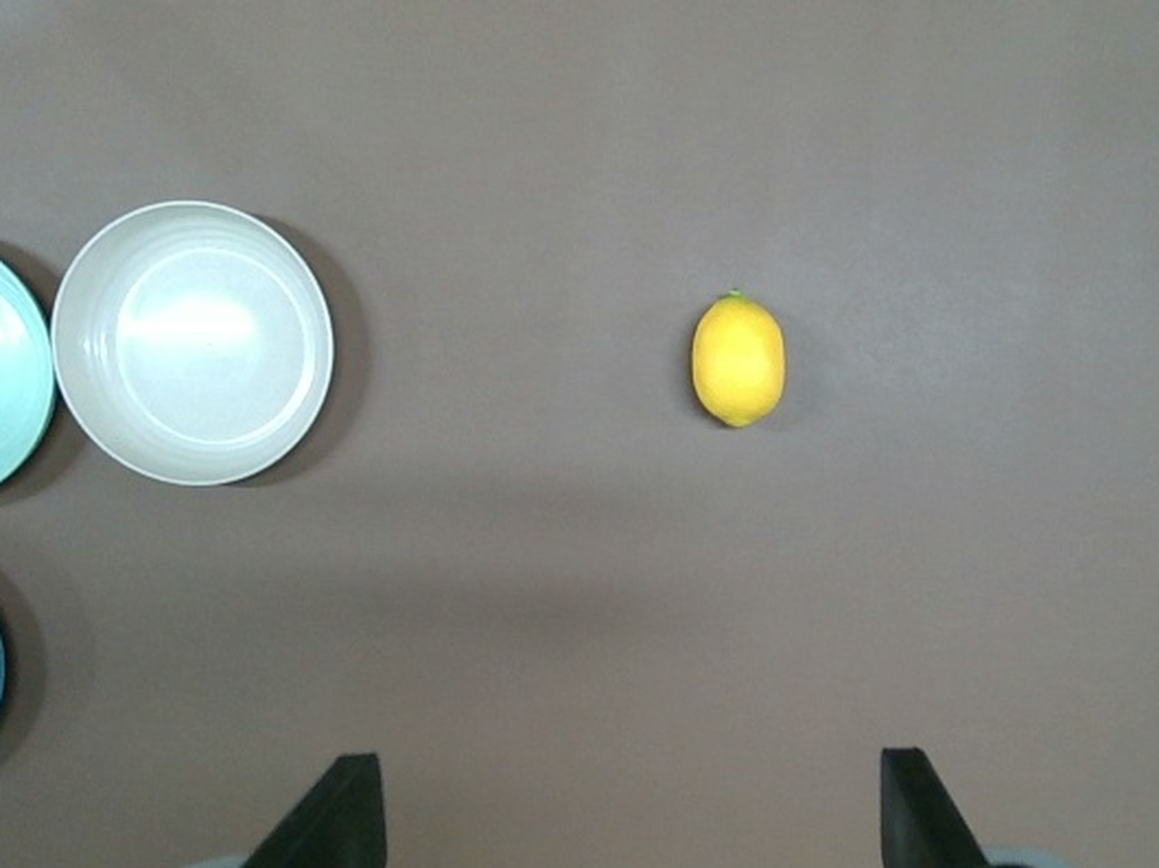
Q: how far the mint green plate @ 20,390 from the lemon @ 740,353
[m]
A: About 0.512 meters apart.
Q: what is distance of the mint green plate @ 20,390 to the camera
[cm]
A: 59.7 centimeters from the camera.
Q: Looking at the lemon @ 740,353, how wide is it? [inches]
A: Probably around 2.3 inches.
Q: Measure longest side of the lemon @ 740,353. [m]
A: About 0.090 meters.
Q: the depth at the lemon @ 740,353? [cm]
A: About 55.0 centimeters from the camera.
